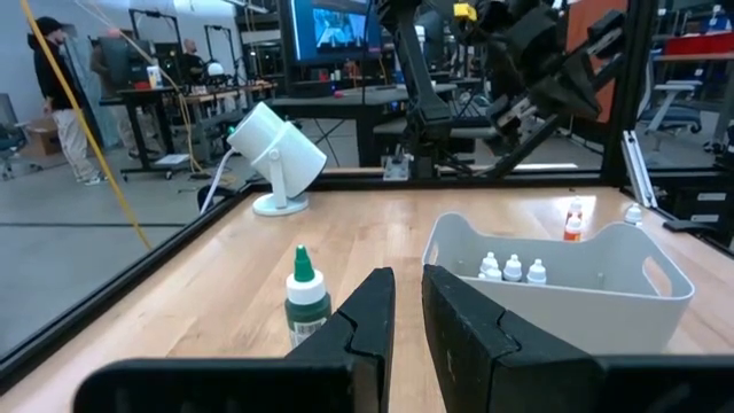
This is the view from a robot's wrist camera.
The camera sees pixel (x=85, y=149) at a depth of 10 ft.
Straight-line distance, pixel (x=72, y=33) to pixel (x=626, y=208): 14 ft.
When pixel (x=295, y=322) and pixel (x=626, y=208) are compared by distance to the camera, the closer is pixel (x=295, y=322).
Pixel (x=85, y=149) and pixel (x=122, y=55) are 3 ft apart.
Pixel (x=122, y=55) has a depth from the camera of 10 ft.
